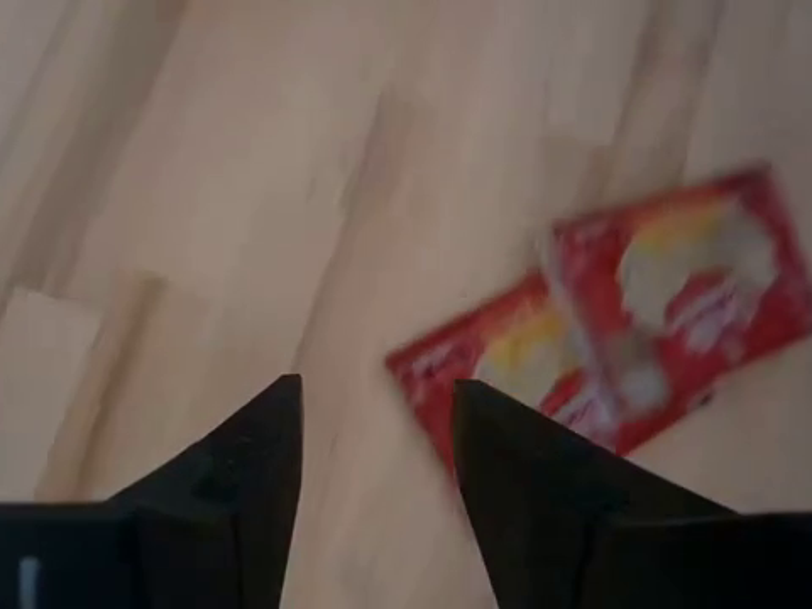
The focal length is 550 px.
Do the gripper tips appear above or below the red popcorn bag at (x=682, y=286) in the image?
below
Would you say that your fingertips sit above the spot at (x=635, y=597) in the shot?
yes
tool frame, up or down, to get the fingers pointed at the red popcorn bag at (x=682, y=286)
down
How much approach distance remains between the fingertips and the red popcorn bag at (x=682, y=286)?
7.4 in
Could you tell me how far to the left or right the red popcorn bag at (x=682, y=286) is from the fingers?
7.1 in right
